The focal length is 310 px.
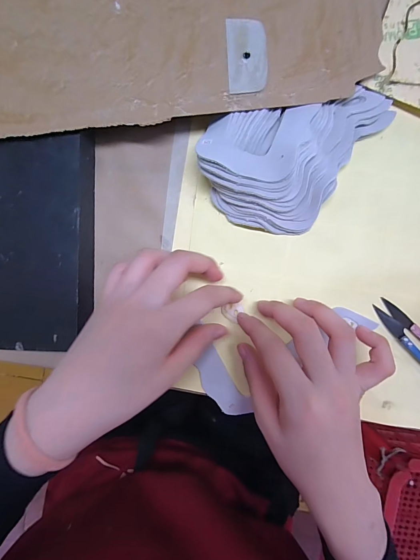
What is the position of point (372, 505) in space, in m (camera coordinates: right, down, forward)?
(0.115, 0.159, 0.215)

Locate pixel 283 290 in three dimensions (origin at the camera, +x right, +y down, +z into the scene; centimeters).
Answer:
(6.2, 0.9, 25.9)

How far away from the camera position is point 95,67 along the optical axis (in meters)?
0.220

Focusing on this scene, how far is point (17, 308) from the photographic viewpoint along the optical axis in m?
0.237

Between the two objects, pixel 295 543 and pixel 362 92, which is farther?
pixel 295 543

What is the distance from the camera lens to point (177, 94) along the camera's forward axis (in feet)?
0.734

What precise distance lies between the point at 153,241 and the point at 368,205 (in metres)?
0.180

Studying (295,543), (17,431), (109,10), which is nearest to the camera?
(17,431)

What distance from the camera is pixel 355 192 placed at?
25.1 cm

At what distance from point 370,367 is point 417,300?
0.082 metres

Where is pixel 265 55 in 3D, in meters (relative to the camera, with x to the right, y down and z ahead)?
(0.041, -0.165, 0.224)

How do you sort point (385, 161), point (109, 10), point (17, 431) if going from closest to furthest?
point (17, 431)
point (109, 10)
point (385, 161)

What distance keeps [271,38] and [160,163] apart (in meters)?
0.122

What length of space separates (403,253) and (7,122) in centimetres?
32.0

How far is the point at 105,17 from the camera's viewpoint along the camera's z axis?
8.65 inches

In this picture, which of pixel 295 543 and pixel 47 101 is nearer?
pixel 47 101

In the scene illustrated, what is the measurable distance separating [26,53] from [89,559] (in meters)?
0.353

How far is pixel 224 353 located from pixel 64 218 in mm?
167

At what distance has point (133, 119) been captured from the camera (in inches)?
8.81

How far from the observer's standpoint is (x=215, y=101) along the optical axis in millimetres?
225

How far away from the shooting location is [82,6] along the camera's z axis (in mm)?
218

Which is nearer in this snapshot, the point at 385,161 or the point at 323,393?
the point at 323,393

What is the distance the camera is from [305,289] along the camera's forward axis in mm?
257
